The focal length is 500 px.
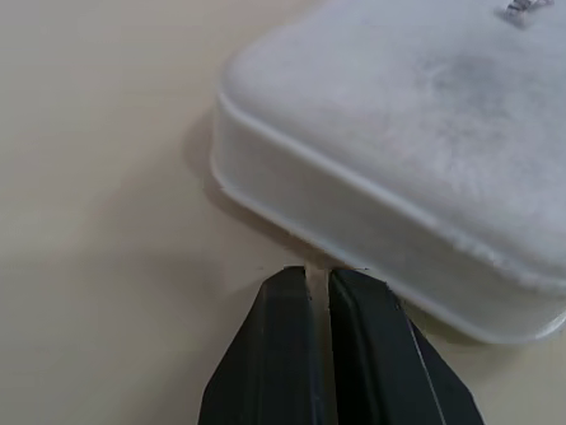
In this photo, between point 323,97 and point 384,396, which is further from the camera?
point 323,97

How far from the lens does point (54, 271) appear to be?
0.322 feet

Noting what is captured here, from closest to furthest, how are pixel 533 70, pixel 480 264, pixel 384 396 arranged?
pixel 384 396
pixel 480 264
pixel 533 70

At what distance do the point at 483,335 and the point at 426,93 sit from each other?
4.9 cm

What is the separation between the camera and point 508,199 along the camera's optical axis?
85 millimetres

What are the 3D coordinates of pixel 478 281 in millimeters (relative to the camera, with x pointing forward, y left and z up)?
(86, -34, -12)

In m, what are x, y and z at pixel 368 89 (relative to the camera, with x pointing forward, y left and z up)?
(0.100, -0.017, 0.024)

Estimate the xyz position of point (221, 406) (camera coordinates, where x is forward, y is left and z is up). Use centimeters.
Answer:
(6.2, 0.8, -2.5)

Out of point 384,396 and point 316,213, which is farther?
point 316,213

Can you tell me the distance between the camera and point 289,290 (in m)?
0.082

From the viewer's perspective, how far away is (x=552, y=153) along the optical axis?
0.316 ft

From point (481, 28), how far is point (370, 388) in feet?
0.327

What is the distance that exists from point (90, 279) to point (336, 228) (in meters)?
0.049

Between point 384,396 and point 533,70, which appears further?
point 533,70

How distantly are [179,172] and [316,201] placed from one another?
0.038 m

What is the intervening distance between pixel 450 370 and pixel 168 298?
0.055 m

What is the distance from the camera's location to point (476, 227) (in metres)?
0.082

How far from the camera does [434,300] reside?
0.096 meters

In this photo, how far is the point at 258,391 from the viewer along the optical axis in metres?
0.060

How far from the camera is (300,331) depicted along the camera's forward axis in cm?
7.0

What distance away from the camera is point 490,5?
0.134 metres

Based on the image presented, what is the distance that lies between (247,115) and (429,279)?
0.045 meters

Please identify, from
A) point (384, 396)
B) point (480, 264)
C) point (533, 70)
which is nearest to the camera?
point (384, 396)
